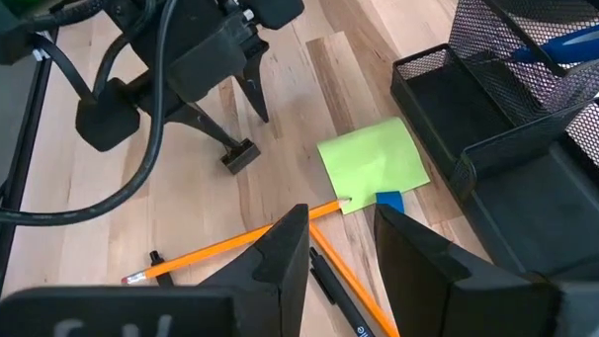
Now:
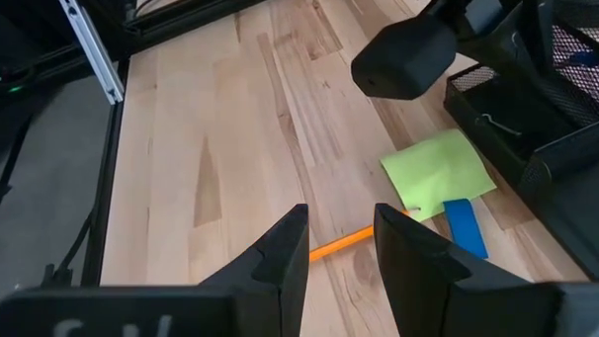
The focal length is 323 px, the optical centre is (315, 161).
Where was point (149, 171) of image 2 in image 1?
[74, 140]
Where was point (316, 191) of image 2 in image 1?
[250, 173]
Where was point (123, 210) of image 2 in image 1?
[40, 181]
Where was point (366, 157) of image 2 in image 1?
[305, 140]
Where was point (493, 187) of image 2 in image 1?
[427, 180]
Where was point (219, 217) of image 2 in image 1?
[146, 195]
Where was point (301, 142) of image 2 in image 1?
[241, 120]
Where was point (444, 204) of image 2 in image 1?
[376, 195]
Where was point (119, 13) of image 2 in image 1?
out of view
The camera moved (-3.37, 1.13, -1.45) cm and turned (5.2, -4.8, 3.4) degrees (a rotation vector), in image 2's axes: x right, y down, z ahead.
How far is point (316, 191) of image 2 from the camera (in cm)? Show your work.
In image 1: (250, 173)
Lens distortion: small
With the camera's turn undone = (250, 173) rotated by (-5.2, 4.8, -3.4) degrees = (279, 205)
Disparity in x = 279 - 316 = -37 px
Pixels from centre = 279 - 315 = -36 px
Depth = (focal length * move right - pixels from centre * move ahead) / disparity = (323 * (-3.37) - (-36) * (-1.45)) / (-37) = (-1088.51 - 52.2) / (-37) = -1140.71 / (-37) = 30.8 cm
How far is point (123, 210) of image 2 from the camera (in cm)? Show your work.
In image 1: (40, 181)
Lens distortion: small
With the camera's turn undone = (40, 181) rotated by (-5.2, 4.8, -3.4) degrees = (83, 223)
Disparity in x = 83 - 123 = -40 px
Pixels from centre = 83 - 315 = -232 px
Depth = (focal length * move right - pixels from centre * move ahead) / disparity = (323 * (-3.37) - (-232) * (-1.45)) / (-40) = (-1088.51 - 336.4) / (-40) = -1424.91 / (-40) = 35.6 cm
